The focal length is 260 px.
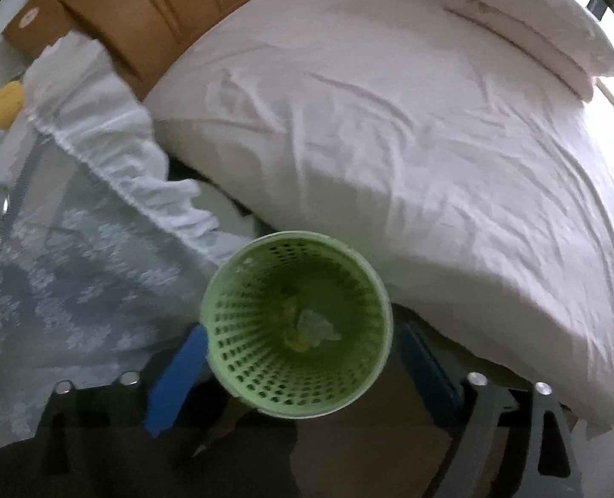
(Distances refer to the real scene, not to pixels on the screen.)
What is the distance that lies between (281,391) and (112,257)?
328 mm

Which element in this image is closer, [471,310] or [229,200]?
[471,310]

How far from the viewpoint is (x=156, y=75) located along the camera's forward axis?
0.530 meters

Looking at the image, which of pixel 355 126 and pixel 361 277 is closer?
pixel 361 277

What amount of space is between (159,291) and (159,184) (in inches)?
7.07

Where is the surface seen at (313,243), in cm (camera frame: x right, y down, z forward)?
(1.0, -0.7, 38.0)

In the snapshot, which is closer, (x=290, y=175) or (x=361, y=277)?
(x=361, y=277)

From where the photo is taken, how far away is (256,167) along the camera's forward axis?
1.451 ft

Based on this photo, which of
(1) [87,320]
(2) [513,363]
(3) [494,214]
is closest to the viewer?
(1) [87,320]

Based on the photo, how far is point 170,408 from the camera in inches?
2.91

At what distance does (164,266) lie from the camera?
0.356 meters

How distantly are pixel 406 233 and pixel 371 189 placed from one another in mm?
86

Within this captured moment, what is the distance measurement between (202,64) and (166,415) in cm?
72.4

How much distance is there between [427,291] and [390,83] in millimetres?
417

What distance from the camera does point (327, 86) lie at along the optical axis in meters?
0.451

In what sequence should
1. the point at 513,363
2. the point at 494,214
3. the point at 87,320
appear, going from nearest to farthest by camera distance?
the point at 87,320, the point at 494,214, the point at 513,363

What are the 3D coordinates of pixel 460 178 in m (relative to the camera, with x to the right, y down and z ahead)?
(0.266, -0.124, 0.390)

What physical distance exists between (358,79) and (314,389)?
594 millimetres

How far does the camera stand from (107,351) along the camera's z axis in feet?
1.108

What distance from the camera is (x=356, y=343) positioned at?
472mm

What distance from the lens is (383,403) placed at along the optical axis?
0.763 meters

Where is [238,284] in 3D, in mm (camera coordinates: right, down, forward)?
(-114, 59, 426)

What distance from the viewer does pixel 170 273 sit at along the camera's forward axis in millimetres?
371
